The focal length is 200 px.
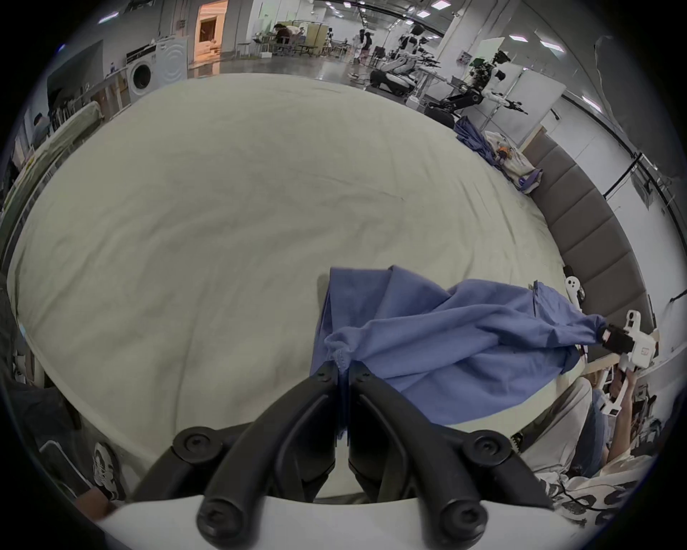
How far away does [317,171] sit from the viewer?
0.270 m

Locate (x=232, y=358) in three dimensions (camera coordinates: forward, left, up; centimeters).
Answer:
(14.0, 9.0, -6.7)

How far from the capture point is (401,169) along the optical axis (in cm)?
34.3

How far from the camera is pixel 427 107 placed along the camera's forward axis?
1.820m

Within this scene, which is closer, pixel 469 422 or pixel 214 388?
pixel 214 388

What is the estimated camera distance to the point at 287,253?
19.7 centimetres

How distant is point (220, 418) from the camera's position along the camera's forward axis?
0.377ft

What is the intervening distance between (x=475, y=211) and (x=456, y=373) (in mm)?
349

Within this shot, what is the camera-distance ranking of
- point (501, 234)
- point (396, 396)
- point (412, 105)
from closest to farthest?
point (396, 396) → point (501, 234) → point (412, 105)

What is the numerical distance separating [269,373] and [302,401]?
93mm

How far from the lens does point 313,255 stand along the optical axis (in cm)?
20.5

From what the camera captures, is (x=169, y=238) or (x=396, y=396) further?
(x=169, y=238)

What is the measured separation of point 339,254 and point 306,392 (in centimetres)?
15.7

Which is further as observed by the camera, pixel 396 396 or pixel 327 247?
pixel 327 247

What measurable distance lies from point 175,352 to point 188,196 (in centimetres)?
18.6

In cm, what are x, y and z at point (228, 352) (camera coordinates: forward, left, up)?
(14.1, 9.4, -6.3)

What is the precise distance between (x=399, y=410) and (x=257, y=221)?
0.698ft

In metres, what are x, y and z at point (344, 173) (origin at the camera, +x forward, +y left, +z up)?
(0.285, 0.000, 0.157)

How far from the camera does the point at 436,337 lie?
0.568 feet

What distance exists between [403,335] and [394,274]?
2.50 inches

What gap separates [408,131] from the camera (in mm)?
485

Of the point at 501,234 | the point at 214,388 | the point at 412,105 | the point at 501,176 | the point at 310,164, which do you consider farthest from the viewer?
the point at 412,105

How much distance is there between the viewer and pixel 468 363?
0.606 feet
